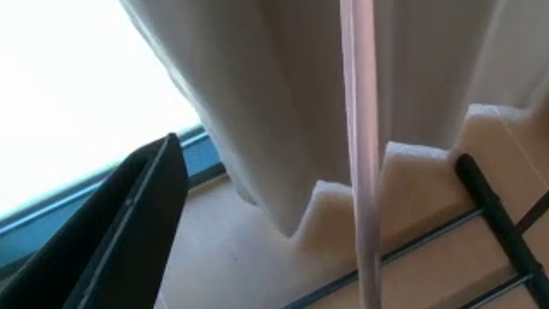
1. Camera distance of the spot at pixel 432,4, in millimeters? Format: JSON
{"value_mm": 747}
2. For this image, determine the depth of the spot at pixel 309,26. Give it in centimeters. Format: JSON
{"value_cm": 68.6}
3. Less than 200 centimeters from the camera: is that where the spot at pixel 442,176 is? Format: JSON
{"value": true}
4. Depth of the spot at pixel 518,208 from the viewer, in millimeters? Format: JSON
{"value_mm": 1104}
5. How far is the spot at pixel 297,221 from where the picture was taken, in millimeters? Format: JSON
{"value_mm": 1143}
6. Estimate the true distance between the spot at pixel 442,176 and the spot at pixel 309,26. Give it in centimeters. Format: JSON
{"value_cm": 61.4}
